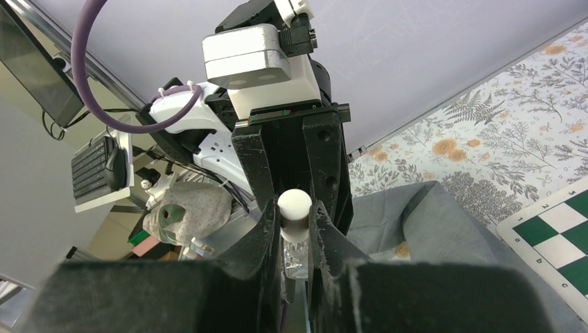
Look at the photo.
1. Is the gap between the camera and the spot at pixel column 269, row 198 smaller than 40cm?
Yep.
2. Quick check: how far is the spot at pixel column 131, row 238 from the spot at pixel column 418, row 93 in centimeters? A rough figure will do. Just the number.
223
3. how far away is the spot at pixel column 131, row 238 from the camera in this shot
I need it in centimeters. A rough figure will do. Just the number.
221
